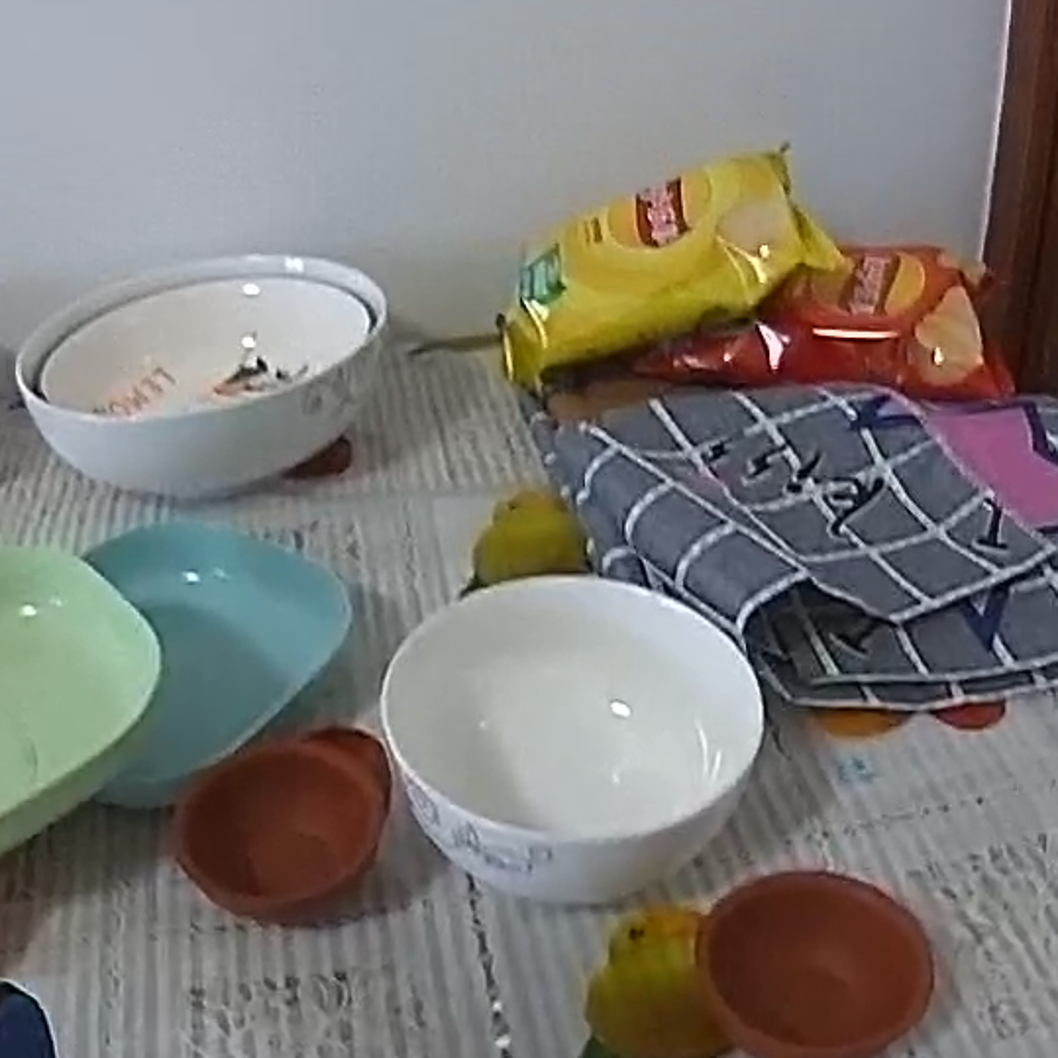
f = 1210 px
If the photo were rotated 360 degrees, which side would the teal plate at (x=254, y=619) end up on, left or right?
Left.
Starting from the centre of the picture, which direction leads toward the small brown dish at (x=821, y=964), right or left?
Right.
